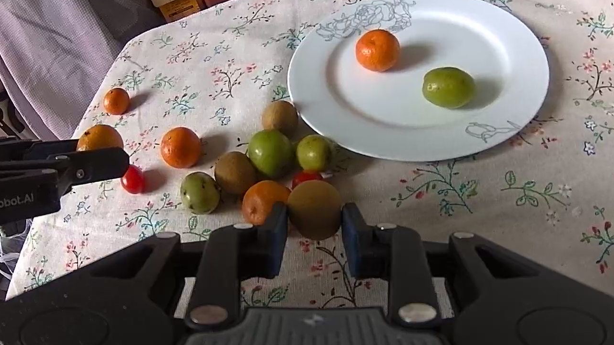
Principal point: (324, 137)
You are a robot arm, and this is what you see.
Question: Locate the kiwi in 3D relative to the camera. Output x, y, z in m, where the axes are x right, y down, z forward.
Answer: (0.001, 0.032, 0.137)

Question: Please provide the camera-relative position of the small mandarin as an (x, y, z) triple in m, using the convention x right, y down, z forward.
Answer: (0.047, -0.058, 0.258)

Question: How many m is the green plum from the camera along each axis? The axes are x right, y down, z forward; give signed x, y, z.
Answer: (0.087, -0.025, 0.216)

